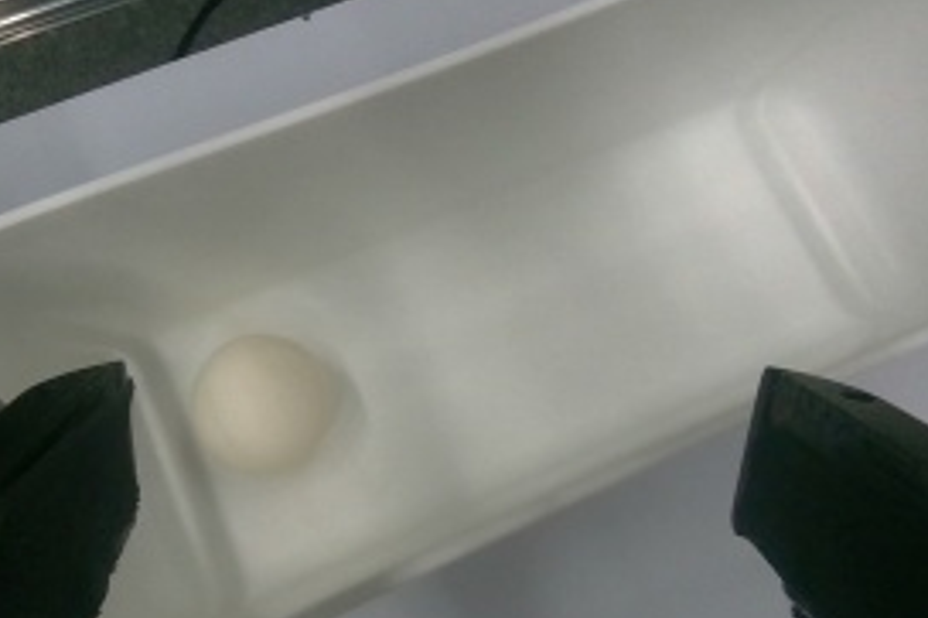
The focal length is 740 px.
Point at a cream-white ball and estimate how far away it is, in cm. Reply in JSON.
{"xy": [267, 390], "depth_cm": 23.9}
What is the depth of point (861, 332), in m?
0.237
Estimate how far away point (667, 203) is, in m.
0.251
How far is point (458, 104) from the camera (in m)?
0.177
